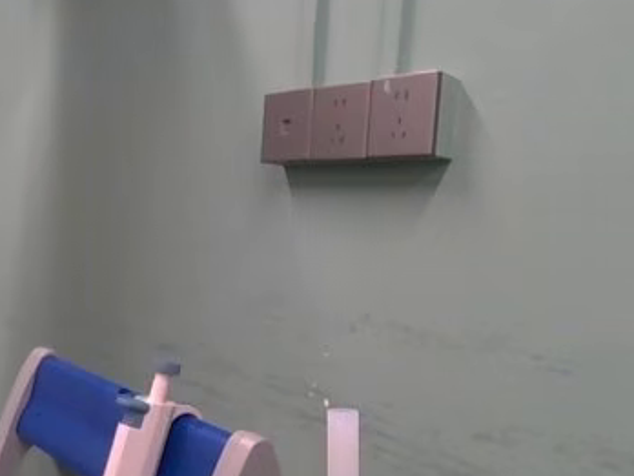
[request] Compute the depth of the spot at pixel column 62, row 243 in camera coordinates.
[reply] Roughly 1.320 meters from the viewpoint.
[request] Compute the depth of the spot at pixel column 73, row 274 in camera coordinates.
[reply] Roughly 1.287 meters from the viewpoint.
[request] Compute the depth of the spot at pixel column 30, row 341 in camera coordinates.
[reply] Roughly 1.391 meters from the viewpoint.
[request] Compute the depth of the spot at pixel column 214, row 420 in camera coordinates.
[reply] Roughly 0.991 meters from the viewpoint.
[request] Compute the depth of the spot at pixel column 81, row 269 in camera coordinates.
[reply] Roughly 1.267 meters from the viewpoint.
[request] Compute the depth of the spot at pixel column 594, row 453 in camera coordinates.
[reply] Roughly 0.634 meters from the viewpoint.
